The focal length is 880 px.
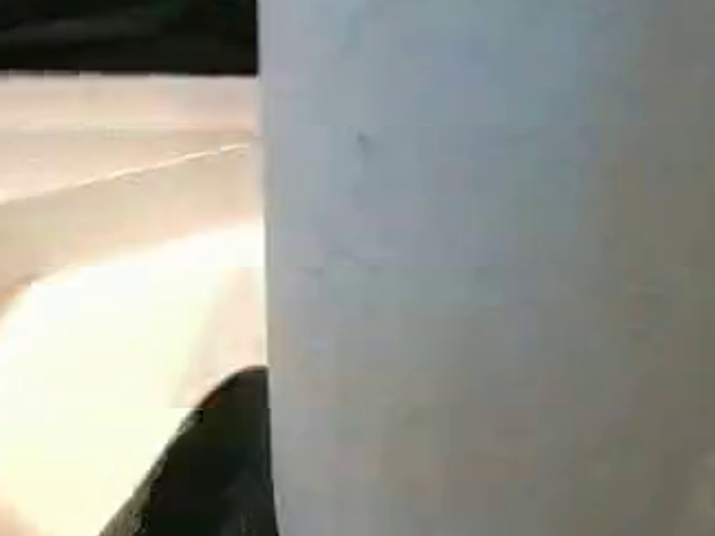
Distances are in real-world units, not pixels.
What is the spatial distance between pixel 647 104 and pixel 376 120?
0.047 ft

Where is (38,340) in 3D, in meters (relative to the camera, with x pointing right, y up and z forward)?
(-0.086, -0.020, 0.238)

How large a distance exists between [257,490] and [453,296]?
3.0cm

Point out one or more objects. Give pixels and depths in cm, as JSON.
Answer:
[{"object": "tube", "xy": [528, 250], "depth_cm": 4.9}]

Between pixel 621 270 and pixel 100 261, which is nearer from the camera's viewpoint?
pixel 621 270

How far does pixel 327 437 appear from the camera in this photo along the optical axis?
0.199ft

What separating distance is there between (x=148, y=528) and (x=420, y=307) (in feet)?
0.10

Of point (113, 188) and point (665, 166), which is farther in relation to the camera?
point (113, 188)

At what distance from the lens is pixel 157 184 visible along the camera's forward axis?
0.30 m

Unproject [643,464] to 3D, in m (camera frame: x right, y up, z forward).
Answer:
(0.019, -0.013, 0.056)

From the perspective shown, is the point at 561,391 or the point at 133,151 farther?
the point at 133,151

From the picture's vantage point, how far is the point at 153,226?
11.33 inches

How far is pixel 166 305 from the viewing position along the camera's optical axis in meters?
0.25

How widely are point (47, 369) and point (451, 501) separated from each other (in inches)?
7.52

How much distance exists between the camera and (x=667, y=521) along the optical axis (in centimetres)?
6.0

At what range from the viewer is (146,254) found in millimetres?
279

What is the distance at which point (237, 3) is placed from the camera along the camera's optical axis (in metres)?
0.56

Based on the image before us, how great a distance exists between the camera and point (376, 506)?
0.06 metres
